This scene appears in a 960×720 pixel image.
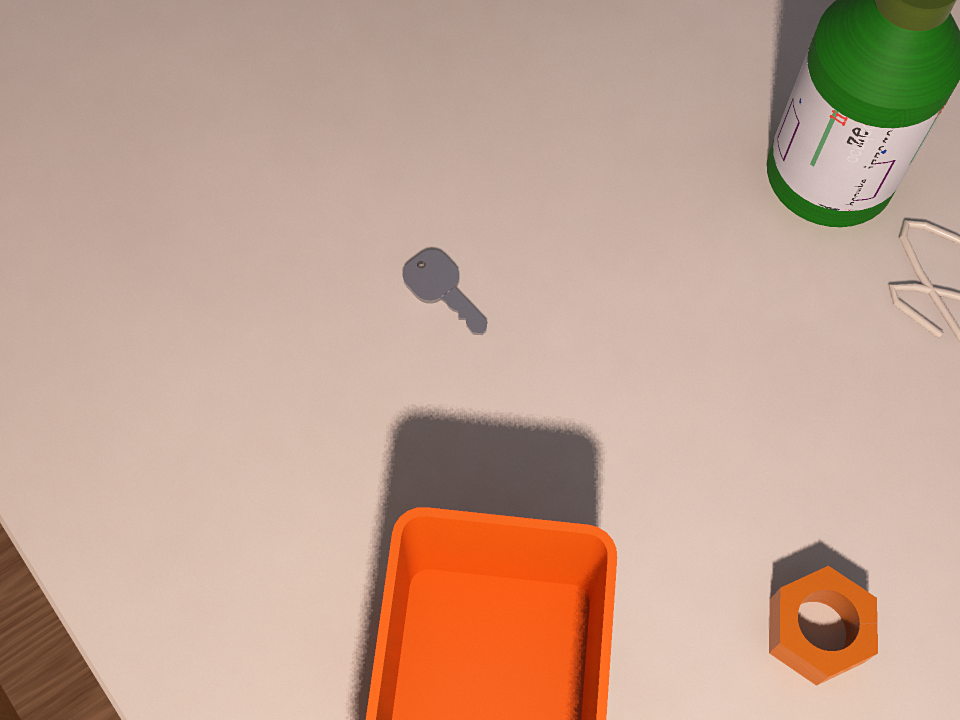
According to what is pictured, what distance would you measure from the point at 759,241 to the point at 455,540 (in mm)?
218

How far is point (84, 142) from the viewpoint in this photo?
623mm

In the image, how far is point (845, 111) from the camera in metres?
0.53

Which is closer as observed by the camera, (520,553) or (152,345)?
(520,553)

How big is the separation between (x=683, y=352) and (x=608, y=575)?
0.15m

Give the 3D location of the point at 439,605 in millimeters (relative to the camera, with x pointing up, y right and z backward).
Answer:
(-101, -17, -530)

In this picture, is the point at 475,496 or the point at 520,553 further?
the point at 475,496

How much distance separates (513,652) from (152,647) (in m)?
0.15

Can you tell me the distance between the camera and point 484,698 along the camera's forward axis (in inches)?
20.27

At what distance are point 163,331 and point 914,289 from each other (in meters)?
0.34

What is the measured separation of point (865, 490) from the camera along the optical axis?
0.56 meters

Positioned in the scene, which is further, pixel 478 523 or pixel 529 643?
pixel 529 643

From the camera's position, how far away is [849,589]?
0.52 meters

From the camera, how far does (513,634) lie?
0.53 m

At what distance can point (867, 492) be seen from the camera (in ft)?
1.82

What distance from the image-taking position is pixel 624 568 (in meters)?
0.54

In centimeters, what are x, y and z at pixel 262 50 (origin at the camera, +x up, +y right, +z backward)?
(15.5, -10.9, -64.6)
